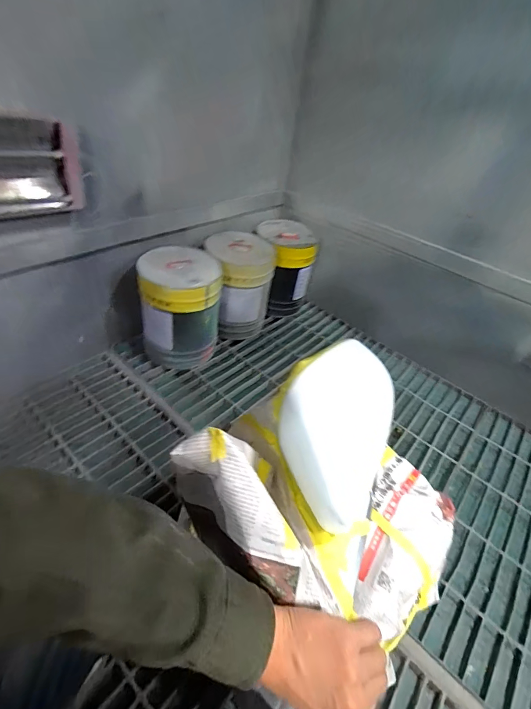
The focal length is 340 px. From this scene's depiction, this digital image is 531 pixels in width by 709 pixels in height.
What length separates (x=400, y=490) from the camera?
0.485 m

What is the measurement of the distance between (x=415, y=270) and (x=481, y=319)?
11.99 inches

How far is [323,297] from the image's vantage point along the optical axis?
167.3cm

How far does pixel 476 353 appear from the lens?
128.6 cm

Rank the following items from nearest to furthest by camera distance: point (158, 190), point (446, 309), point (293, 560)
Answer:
point (293, 560) → point (158, 190) → point (446, 309)

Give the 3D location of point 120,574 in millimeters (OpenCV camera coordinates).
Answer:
(-100, 151, 235)

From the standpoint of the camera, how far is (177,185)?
1063 millimetres

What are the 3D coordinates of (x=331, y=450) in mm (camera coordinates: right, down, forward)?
(76, 110, 394)

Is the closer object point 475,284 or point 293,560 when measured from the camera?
point 293,560

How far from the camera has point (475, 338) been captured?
1279 millimetres

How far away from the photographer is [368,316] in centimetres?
158.2

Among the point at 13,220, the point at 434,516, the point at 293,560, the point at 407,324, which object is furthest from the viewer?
the point at 407,324

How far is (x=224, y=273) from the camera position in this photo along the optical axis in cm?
118.8

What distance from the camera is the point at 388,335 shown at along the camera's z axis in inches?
60.26

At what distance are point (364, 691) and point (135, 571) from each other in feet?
0.707

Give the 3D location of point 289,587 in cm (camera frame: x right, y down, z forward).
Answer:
(2.2, 21.7, 31.8)

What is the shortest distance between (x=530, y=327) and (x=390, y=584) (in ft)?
3.594

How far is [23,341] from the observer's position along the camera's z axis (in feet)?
3.021

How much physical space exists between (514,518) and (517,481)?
13.1cm

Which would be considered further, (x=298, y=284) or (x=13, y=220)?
(x=298, y=284)

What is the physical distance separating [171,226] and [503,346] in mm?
1229

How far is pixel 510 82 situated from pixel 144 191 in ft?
3.444

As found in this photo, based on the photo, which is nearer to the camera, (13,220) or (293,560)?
(293,560)
